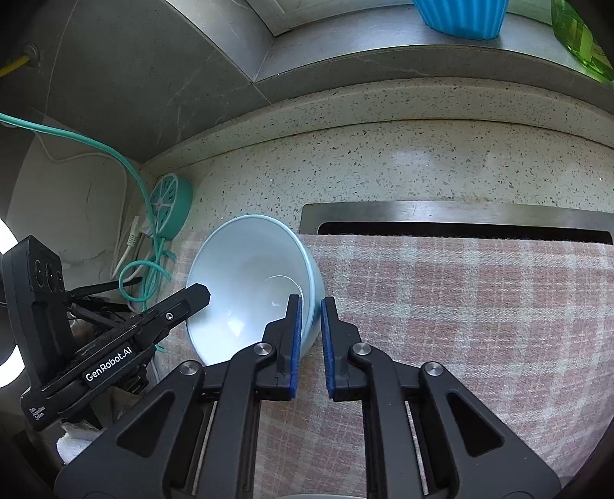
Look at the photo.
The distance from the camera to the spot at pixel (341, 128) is 24.4 cm.
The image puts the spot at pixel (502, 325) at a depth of 11.2 cm.
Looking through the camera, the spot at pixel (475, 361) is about 11.4 cm away.
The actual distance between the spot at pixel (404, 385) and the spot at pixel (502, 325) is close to 11.0 cm.
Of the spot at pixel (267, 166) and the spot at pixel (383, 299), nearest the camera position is the spot at pixel (383, 299).
